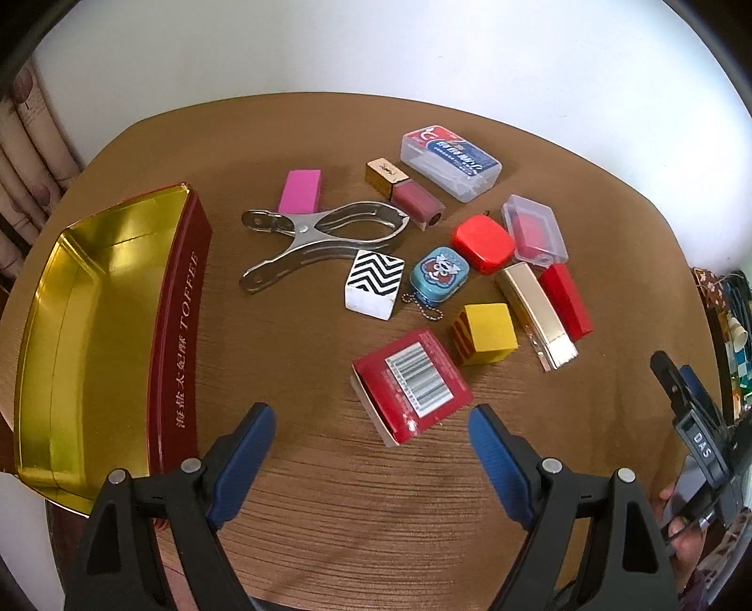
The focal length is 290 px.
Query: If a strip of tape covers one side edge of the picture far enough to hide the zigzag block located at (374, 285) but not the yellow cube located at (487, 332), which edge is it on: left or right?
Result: left
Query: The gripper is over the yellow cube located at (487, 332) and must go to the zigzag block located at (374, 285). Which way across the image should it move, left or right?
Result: left
